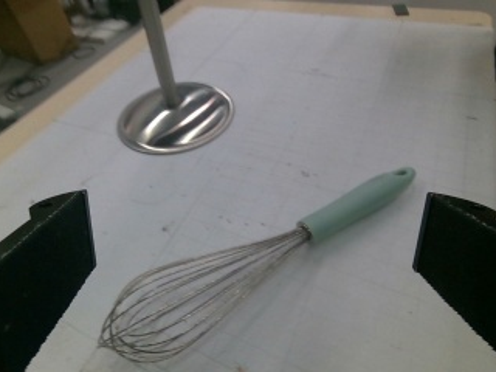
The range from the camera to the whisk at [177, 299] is 25.9 cm.
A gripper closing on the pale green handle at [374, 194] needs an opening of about 2.4 cm.
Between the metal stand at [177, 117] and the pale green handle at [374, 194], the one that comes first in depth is the pale green handle.
